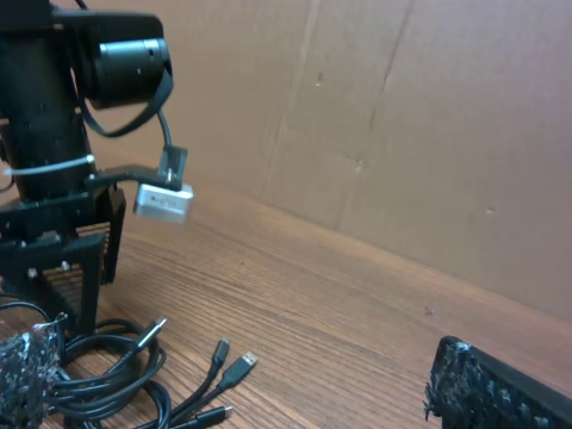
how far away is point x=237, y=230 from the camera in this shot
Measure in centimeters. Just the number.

57.6

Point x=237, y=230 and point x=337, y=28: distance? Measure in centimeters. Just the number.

33.9

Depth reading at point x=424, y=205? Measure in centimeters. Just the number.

60.1

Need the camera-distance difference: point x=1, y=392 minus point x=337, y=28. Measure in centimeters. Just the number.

-51.8

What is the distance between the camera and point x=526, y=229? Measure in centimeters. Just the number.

55.5

